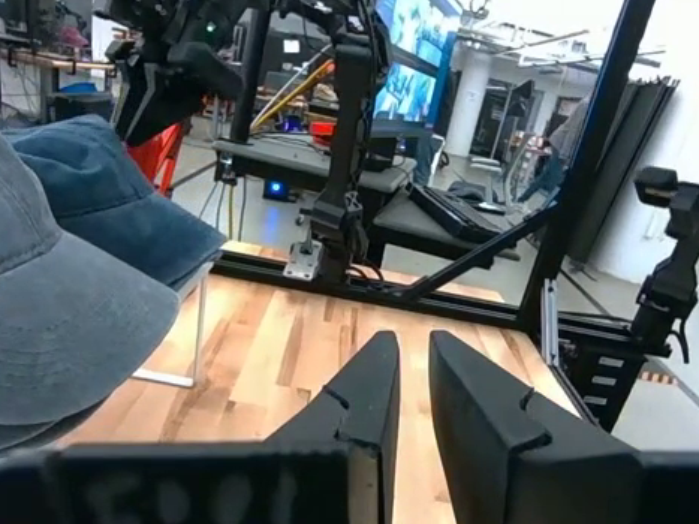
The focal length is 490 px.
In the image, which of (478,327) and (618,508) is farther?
(478,327)

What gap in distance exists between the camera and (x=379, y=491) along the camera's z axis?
0.061 meters

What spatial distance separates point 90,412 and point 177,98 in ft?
1.073

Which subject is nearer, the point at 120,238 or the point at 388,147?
the point at 120,238

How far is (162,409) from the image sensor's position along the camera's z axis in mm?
483

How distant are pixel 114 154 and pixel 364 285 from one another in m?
0.497

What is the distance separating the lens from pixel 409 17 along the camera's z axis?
3.347ft

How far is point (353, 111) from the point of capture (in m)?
0.720

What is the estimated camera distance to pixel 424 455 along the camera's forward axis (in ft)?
1.577

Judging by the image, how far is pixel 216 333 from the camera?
622mm

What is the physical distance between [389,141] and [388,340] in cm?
104.8

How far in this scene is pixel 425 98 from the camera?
1.270 m

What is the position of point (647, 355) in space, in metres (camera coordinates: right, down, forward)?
(0.535, 0.168, 0.839)

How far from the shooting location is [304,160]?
102.3cm

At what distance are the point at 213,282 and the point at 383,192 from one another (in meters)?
0.479

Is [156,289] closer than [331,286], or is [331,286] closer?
[156,289]

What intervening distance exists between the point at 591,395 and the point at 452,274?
0.365 meters

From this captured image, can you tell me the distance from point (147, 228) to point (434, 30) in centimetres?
103.9

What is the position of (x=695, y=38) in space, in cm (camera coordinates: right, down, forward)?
(238.8, -154.6, 320.8)

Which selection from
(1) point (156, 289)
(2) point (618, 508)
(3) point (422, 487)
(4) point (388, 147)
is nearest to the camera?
(2) point (618, 508)

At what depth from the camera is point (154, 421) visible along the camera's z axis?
46.8cm

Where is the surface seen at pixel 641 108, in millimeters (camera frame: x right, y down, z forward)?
(2061, -1083, 3305)

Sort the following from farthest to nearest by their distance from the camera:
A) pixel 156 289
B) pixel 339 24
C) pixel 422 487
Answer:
pixel 339 24, pixel 422 487, pixel 156 289
